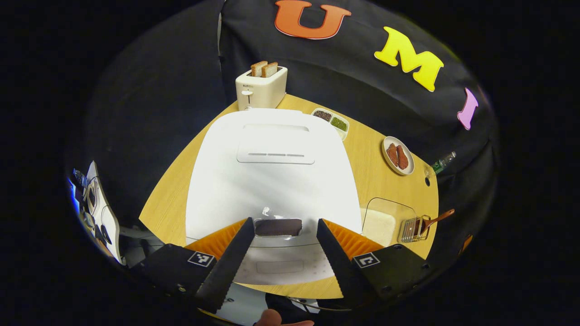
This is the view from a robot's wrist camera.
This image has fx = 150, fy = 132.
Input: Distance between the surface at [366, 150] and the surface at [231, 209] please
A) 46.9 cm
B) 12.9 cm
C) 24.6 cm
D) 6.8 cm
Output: A
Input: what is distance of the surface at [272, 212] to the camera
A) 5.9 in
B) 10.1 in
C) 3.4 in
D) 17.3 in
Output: A
